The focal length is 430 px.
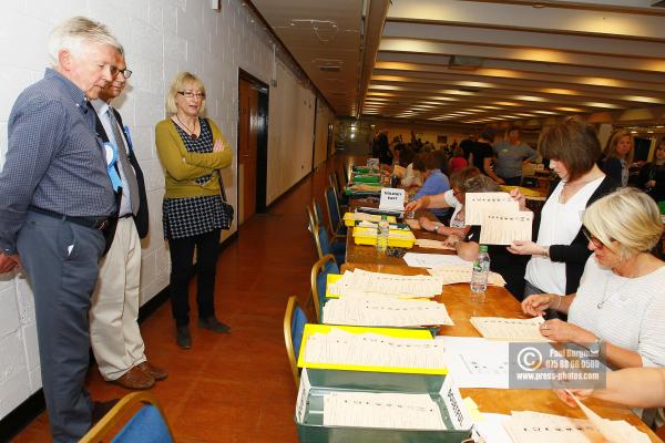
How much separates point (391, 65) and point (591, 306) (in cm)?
791

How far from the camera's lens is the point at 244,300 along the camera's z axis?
3520 mm

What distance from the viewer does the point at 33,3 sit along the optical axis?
183cm

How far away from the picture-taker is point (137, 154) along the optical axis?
2834 mm

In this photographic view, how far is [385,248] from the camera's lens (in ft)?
8.18

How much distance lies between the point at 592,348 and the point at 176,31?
3355 mm

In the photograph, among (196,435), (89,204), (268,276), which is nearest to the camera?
(89,204)

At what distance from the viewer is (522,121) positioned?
68.1 feet

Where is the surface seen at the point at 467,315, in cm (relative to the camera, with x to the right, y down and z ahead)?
(53, 37, 168)

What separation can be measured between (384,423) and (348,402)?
123mm

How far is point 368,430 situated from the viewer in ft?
3.13

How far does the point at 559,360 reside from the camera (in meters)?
1.34

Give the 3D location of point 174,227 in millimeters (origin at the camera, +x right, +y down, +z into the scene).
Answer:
(-932, 36, 2518)

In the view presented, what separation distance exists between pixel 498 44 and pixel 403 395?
6421 millimetres

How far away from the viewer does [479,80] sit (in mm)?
9820

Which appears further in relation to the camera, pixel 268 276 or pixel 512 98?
pixel 512 98

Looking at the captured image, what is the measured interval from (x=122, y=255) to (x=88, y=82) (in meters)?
0.80

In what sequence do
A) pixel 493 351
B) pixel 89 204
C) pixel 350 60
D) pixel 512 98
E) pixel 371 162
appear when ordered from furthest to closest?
1. pixel 512 98
2. pixel 371 162
3. pixel 350 60
4. pixel 89 204
5. pixel 493 351

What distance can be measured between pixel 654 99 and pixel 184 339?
42.9 ft

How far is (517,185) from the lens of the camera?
7.81 m

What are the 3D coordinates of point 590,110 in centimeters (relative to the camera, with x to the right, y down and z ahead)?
(910, -393, 1506)

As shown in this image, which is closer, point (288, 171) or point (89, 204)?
point (89, 204)

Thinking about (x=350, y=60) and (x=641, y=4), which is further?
(x=350, y=60)
